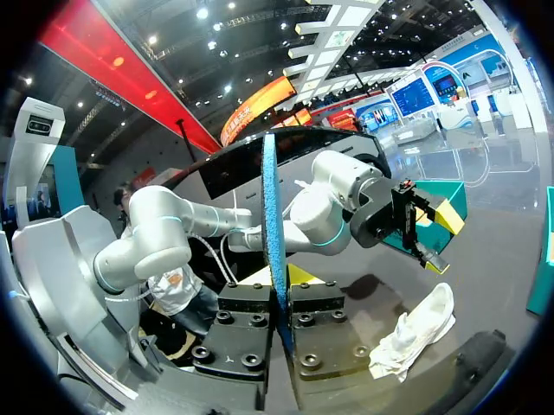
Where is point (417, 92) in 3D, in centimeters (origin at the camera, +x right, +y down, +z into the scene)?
(518.1, -406.6, 462.4)

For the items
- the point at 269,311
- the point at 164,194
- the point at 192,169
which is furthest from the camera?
the point at 192,169

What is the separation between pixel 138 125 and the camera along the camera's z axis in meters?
4.630

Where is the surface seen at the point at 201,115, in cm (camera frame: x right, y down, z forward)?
(-310.8, -326.5, 616.5)

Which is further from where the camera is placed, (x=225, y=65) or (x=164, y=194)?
(x=225, y=65)

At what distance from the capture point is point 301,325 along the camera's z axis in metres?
0.068

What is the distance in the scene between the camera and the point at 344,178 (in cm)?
33.3

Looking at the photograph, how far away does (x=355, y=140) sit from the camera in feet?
8.981

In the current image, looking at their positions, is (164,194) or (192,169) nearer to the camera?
(164,194)

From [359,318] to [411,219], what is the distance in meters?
0.345

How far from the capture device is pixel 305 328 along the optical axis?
0.065 m

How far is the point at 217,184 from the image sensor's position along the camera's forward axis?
261.7 cm

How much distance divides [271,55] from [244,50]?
1.086 metres

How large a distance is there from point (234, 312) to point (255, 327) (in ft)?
0.048

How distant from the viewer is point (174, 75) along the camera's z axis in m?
3.910

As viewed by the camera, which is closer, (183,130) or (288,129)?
(288,129)

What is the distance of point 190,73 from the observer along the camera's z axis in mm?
4166

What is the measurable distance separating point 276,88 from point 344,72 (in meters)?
3.420

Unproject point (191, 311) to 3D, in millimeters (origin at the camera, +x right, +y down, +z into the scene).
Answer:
(-610, 770, 975)

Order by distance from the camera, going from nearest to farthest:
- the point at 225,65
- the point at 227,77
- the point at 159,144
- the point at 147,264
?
the point at 147,264
the point at 225,65
the point at 227,77
the point at 159,144

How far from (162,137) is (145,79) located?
2709 mm

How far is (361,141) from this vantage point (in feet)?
9.050

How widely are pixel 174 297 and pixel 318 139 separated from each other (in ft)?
8.753
